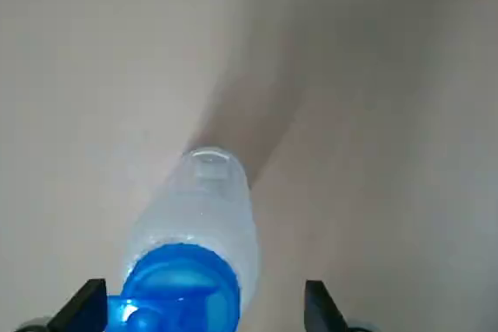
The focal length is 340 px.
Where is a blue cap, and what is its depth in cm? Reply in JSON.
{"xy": [176, 308], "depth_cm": 16.2}
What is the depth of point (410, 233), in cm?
41.7
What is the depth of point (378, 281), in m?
0.433
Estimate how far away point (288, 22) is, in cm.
36.0
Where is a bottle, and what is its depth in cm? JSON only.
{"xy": [188, 288], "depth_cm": 16.4}
